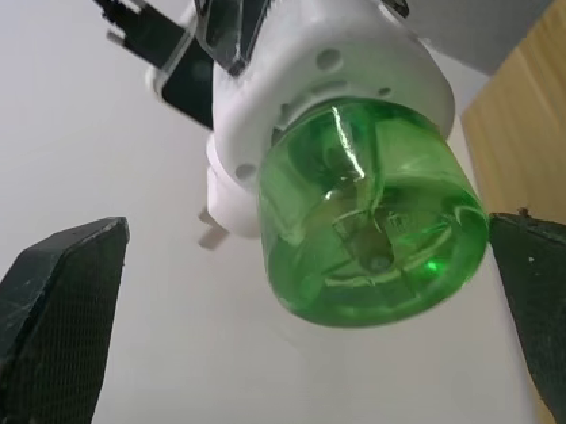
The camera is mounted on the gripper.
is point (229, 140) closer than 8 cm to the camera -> no
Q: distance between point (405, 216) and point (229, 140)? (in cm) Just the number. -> 4.5
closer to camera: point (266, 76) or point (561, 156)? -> point (266, 76)
